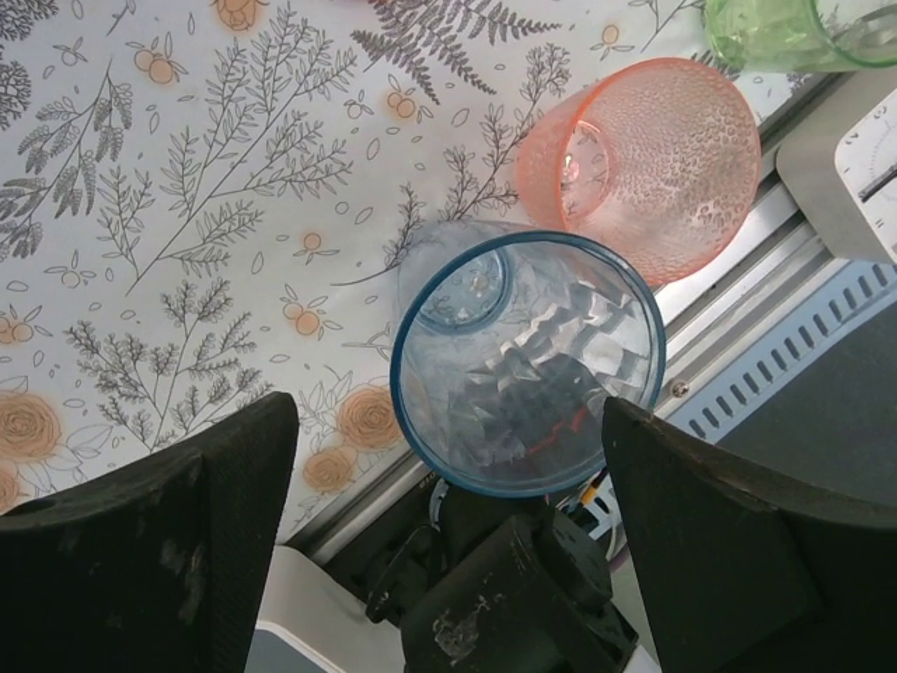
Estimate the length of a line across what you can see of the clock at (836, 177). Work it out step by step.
True size ≈ 8.8 cm
Opposite edges: (836, 90), (836, 255)
Size in the image = 255 − 90 = 165 px
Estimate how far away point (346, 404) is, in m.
0.304
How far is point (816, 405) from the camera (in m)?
0.354
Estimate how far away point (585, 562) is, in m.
0.211
